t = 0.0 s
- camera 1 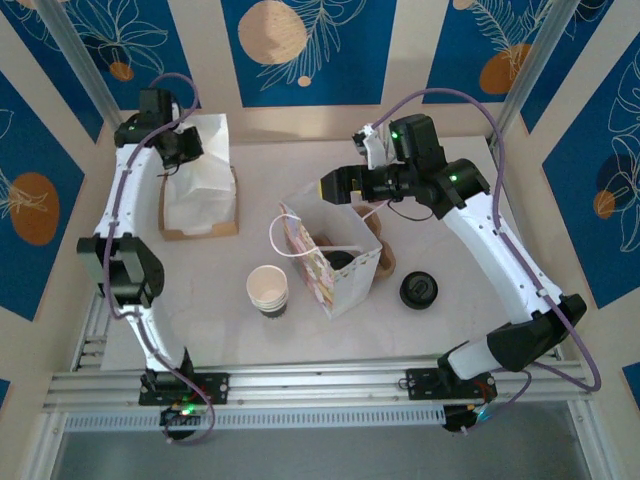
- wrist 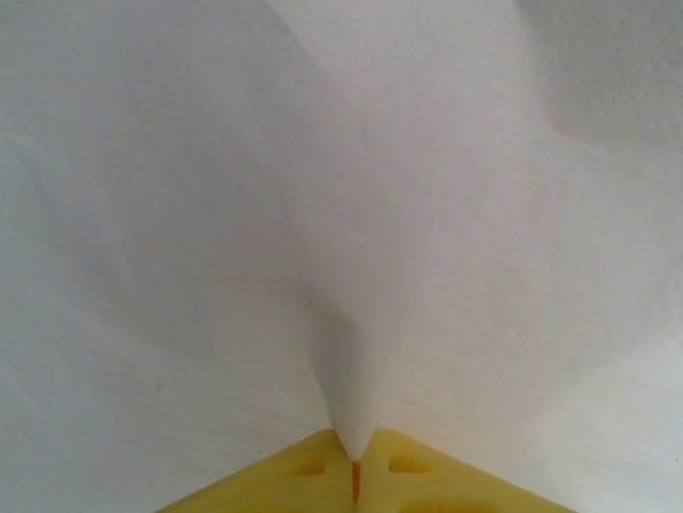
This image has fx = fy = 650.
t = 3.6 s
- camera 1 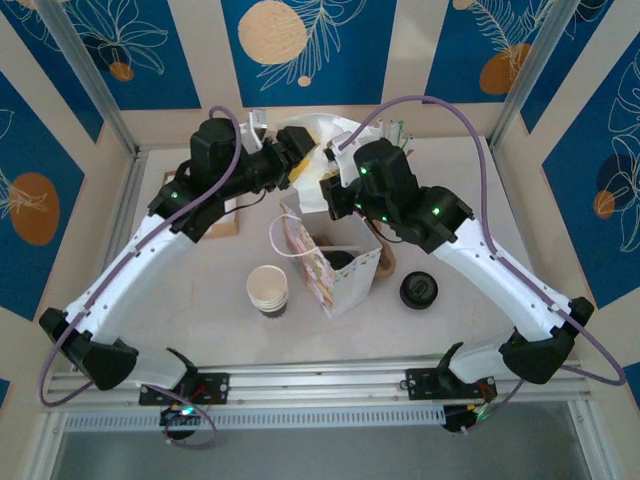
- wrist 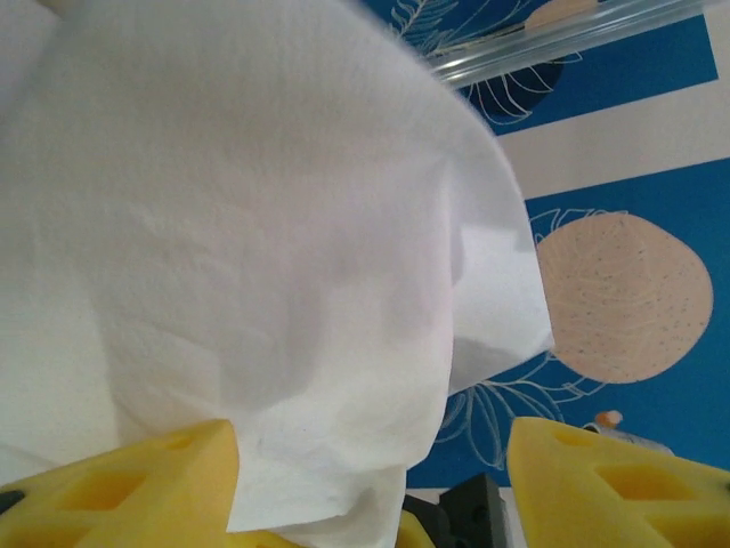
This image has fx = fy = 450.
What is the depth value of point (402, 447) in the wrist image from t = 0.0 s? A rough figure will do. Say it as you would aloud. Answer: Nine centimetres.
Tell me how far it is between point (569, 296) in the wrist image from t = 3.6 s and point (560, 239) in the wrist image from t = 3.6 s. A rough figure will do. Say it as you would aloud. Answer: Eight centimetres.
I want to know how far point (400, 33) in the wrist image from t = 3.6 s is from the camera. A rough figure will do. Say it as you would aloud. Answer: Sixty-five centimetres.
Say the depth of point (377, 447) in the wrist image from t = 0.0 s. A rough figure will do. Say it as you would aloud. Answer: Nine centimetres.
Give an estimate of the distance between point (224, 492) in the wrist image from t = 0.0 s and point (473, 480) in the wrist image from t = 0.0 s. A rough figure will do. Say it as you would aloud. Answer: Three centimetres.
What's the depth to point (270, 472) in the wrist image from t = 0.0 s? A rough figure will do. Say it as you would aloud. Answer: Eight centimetres.
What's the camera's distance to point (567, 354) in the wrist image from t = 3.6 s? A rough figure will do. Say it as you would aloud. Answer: Sixty centimetres.
